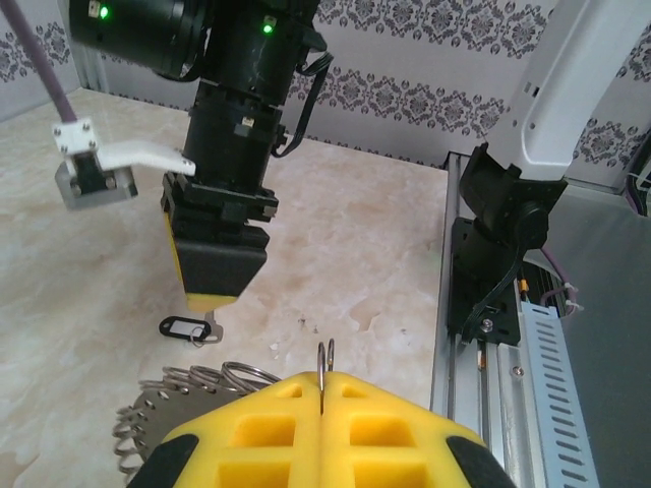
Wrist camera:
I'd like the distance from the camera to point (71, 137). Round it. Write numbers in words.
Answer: Twenty-one centimetres.
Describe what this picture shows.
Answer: A yellow gripper holds a metal ring in the foreground while a black robot arm reaches down to a pale, marbled tabletop, with patterned wallpaper behind.
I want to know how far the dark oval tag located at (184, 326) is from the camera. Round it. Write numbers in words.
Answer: Thirty-seven centimetres.
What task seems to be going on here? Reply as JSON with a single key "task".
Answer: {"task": "robot arms handling metal rings and a tagged key on a table"}
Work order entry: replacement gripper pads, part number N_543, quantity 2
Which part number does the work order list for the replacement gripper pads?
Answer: The part number listed is N_543.
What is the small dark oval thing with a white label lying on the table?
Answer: It looks like a key tag.
